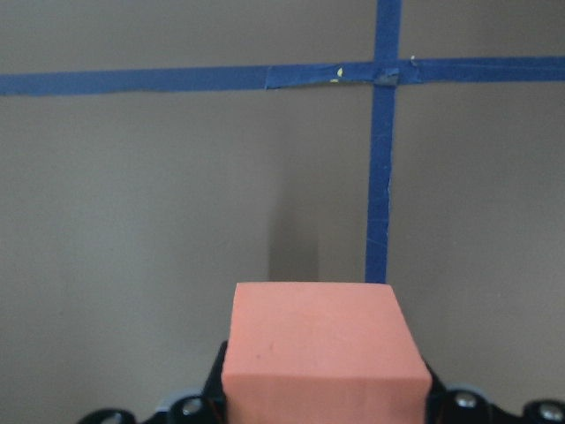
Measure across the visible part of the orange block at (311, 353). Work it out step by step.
Real span ≈ 5.8 cm
Edge pixels: (226, 353), (418, 353)
Span in pixels = 418 − 226 = 192 px
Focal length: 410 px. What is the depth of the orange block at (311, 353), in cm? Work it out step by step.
Depth = focal length × real span ÷ span in pixels = 410 × 5.8 ÷ 192 = 12.4 cm
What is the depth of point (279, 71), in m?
0.171
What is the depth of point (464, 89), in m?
0.170
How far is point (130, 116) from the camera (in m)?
0.179
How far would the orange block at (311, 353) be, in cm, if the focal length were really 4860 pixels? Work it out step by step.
Depth = focal length × real span ÷ span in pixels = 4860 × 5.8 ÷ 192 = 146.8 cm
